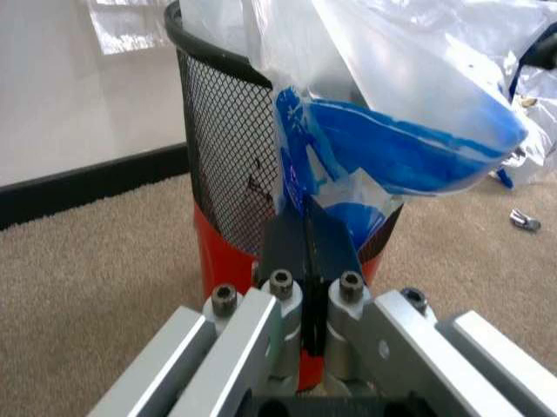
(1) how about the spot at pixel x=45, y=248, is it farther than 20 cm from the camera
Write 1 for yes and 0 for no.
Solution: 1
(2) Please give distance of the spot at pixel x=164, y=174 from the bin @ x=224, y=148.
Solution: That's roughly 39.0 cm.
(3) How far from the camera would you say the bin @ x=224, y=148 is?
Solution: About 18.3 cm from the camera.
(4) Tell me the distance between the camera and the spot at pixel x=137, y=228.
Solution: About 44.5 cm.
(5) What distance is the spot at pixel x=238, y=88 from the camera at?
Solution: Approximately 15.9 cm.
